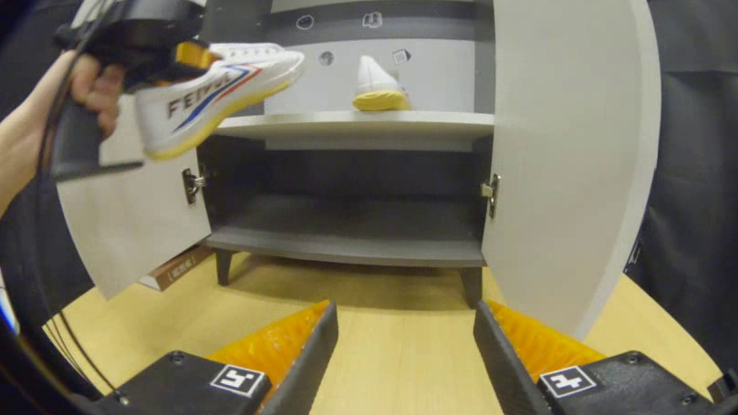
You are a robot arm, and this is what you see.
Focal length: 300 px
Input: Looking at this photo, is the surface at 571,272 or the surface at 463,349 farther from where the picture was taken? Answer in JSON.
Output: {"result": "surface at 463,349"}
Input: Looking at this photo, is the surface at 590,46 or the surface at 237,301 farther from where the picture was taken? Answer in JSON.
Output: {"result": "surface at 237,301"}
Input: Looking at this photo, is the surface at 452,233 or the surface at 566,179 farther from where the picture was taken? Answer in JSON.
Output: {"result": "surface at 452,233"}
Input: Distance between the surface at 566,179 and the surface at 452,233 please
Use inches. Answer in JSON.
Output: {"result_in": 10.7}
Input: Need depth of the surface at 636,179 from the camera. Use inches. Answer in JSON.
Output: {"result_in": 3.5}
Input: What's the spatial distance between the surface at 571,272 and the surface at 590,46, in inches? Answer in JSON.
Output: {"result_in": 6.1}
